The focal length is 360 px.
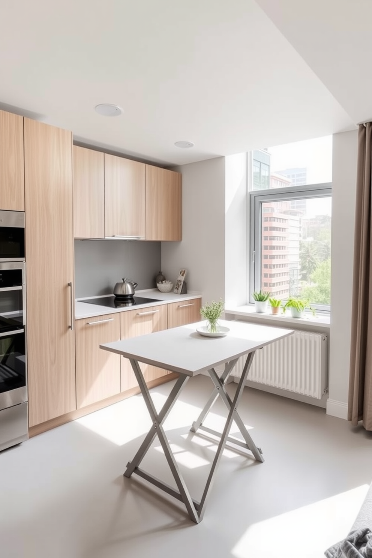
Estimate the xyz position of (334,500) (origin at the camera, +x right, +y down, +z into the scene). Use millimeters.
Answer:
(845, 1259, 2047)

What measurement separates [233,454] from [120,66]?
257 cm

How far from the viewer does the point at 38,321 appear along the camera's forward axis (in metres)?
2.68

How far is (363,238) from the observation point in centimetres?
274

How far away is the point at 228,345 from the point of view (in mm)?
2129

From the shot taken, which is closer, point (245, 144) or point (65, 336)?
point (65, 336)

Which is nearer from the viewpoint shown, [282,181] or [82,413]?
[82,413]

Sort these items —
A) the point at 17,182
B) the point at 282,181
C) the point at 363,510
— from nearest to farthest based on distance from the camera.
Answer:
the point at 363,510
the point at 17,182
the point at 282,181

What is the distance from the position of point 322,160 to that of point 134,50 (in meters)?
2.21

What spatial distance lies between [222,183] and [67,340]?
88.3 inches

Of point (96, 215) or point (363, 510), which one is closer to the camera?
point (363, 510)

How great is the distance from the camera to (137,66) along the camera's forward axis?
202 centimetres

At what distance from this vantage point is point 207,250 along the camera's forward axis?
4.03m

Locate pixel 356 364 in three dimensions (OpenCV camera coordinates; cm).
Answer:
(133, 67, 280)

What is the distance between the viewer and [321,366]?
3180 mm

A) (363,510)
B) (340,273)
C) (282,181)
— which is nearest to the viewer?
(363,510)

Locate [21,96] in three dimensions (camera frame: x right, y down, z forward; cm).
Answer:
(-109, -121, 239)

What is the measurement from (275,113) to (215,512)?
2.65 metres

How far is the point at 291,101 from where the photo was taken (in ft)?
8.00

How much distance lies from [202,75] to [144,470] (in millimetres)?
2488

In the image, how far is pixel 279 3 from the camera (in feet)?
4.25

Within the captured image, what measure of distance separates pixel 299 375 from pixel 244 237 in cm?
162

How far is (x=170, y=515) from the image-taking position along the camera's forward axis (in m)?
1.95
